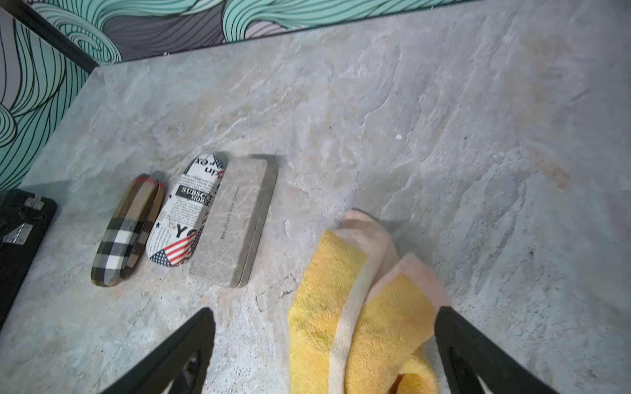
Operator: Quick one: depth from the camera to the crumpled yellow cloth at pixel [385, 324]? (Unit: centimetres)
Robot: Roughly 17.4 centimetres from the viewpoint.
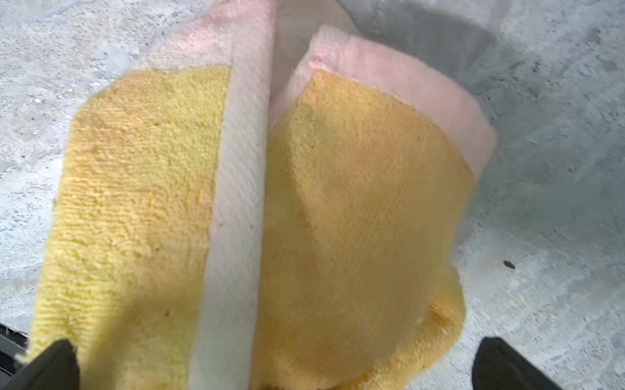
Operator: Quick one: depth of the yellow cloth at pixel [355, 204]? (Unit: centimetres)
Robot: Roughly 11.3 centimetres from the viewpoint.
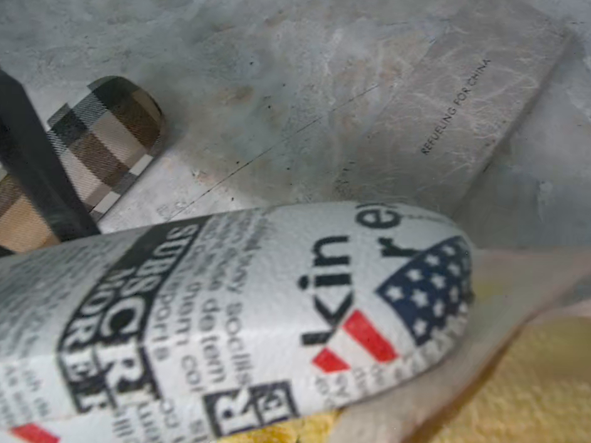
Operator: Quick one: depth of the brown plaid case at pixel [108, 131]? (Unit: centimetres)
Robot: Roughly 28.7 centimetres from the viewpoint.
